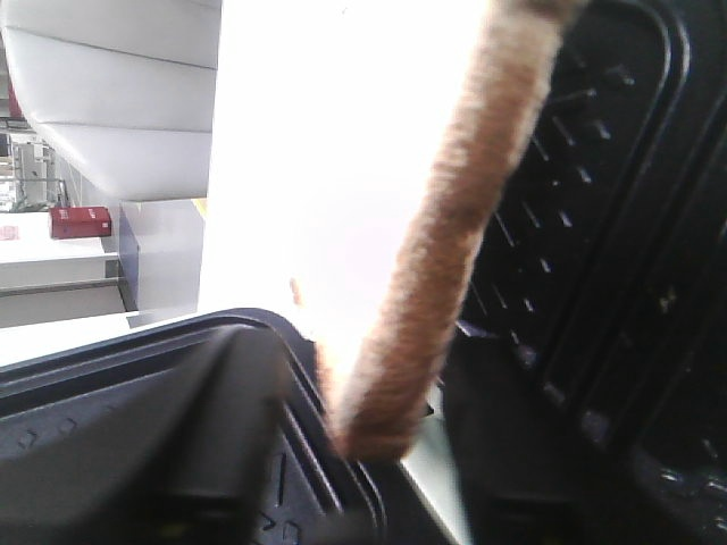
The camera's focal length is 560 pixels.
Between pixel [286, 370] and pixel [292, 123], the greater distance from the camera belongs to pixel [292, 123].
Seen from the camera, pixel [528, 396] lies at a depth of 94 mm.
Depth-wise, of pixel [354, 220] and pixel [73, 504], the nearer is pixel [73, 504].
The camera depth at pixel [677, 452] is 122 mm.
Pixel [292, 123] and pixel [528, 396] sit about 330 mm from each other.
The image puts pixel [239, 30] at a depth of 474 mm.
